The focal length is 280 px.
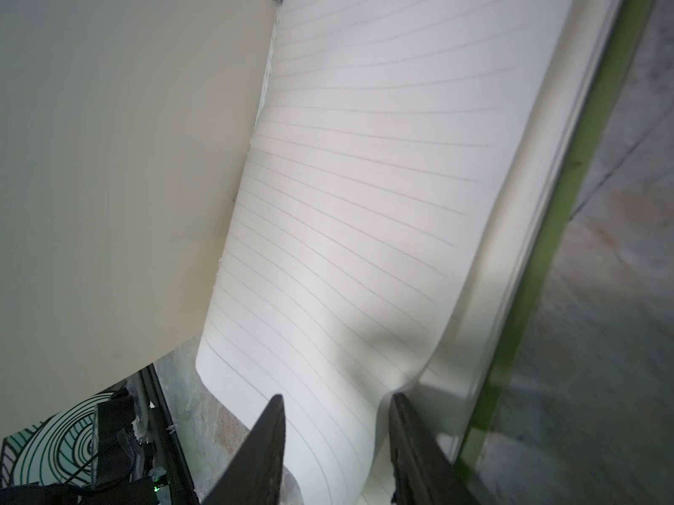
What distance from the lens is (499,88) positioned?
0.261 feet

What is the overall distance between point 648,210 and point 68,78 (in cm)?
17.4

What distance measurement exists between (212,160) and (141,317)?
0.085m

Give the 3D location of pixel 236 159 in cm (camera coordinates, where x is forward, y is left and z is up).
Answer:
(15.5, 5.5, 4.8)

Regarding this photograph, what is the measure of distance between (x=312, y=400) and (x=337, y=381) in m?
0.018

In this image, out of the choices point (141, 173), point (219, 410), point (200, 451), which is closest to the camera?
point (141, 173)

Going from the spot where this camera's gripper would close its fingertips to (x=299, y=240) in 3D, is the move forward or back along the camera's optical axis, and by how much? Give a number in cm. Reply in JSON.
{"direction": "forward", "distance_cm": 3.6}

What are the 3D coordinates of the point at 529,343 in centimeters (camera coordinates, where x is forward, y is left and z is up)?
(7.7, -5.2, -2.3)

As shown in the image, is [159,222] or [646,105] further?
[159,222]

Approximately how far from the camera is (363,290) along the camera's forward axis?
10.8cm

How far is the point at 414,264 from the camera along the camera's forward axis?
96 millimetres

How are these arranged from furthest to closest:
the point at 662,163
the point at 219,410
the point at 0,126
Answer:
the point at 219,410 → the point at 0,126 → the point at 662,163

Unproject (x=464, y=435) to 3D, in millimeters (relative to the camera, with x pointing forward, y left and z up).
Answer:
(88, -39, -52)

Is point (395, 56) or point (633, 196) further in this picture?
point (395, 56)

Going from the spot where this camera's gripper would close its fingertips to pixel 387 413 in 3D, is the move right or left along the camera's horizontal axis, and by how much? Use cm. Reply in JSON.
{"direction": "right", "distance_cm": 1.9}

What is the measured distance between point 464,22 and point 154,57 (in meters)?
0.118

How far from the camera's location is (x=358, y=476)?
4.40 inches

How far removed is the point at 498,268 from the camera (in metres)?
0.081

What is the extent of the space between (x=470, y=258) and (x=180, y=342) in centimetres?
16.3

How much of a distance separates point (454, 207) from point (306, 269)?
68 millimetres

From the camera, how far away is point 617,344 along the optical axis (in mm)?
66

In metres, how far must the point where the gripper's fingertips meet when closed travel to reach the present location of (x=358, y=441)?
0.026

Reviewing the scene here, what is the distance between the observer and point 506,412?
0.080 m

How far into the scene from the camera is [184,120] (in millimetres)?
132

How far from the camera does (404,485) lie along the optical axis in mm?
81

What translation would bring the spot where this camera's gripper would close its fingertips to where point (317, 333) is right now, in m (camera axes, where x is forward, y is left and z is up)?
(0.028, 0.008, 0.017)
